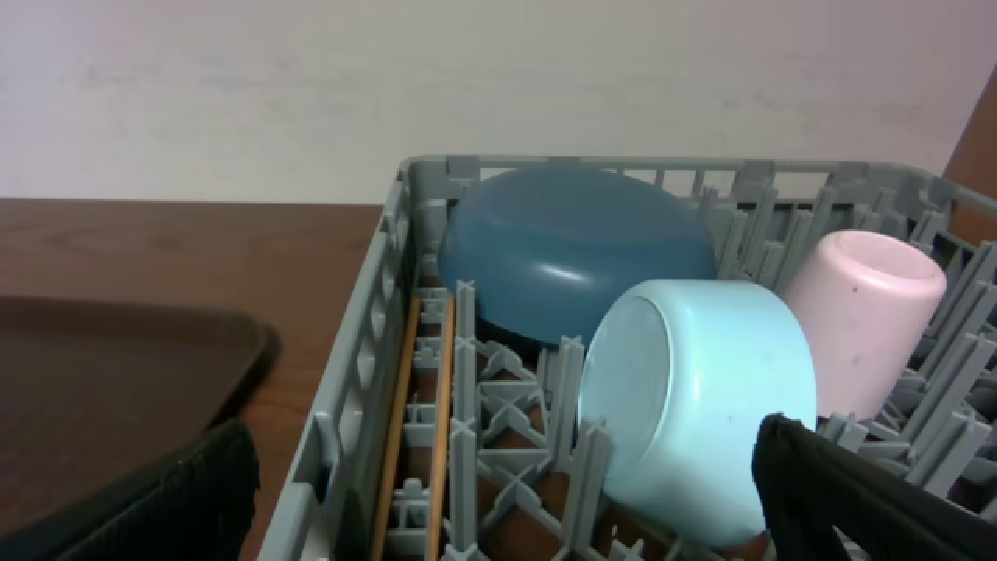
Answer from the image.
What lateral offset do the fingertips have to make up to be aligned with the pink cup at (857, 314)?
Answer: right: 7.0 inches
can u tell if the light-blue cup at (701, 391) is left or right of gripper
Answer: right
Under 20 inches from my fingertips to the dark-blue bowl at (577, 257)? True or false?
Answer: true
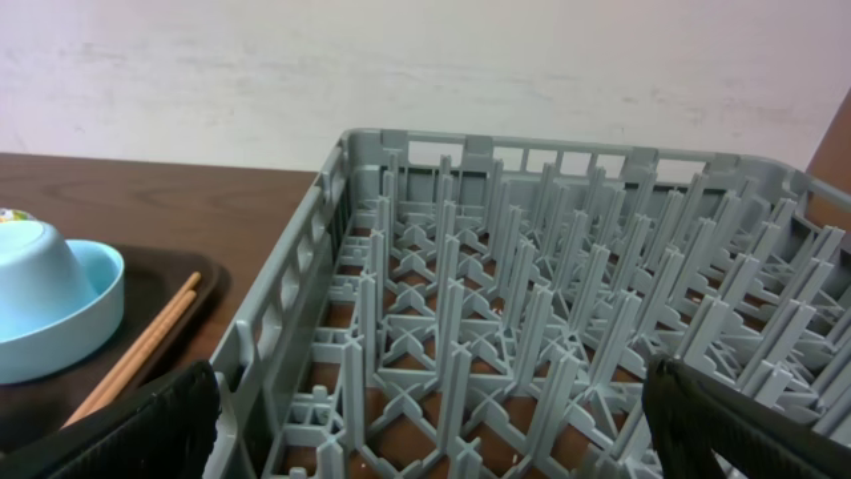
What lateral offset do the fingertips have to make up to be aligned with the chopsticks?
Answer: left: 7.8 inches
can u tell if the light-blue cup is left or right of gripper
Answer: left
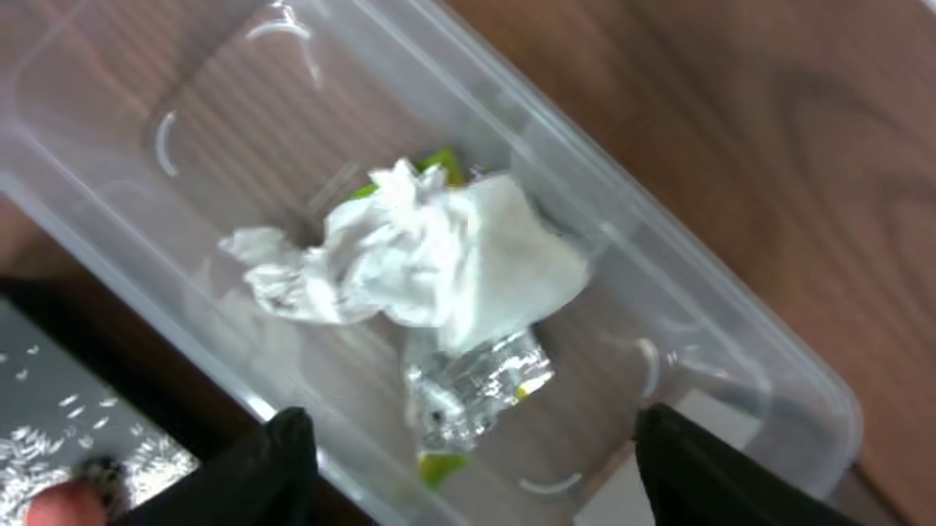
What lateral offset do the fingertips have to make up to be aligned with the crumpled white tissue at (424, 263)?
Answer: left: 0.8 inches
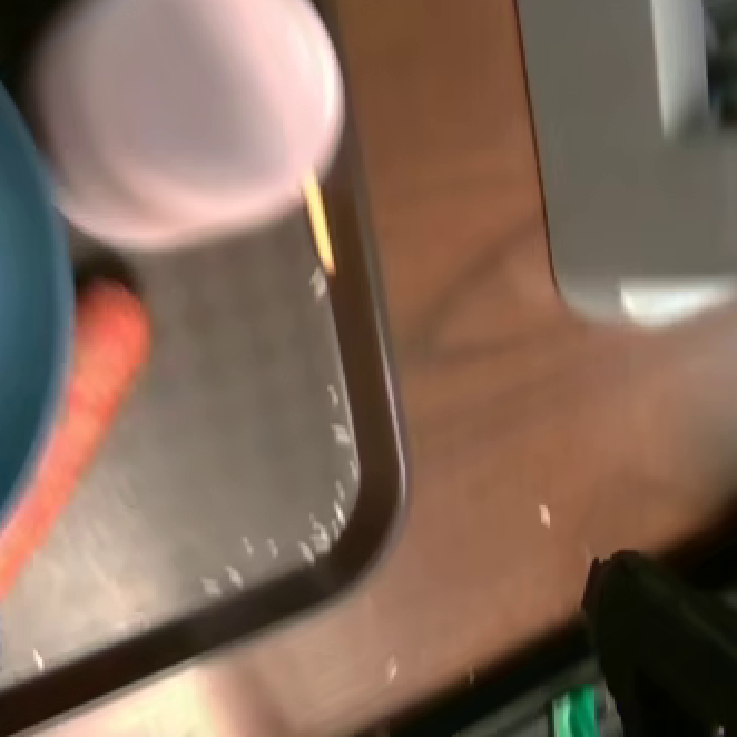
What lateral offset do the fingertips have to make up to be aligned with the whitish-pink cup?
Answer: left: 0.8 inches
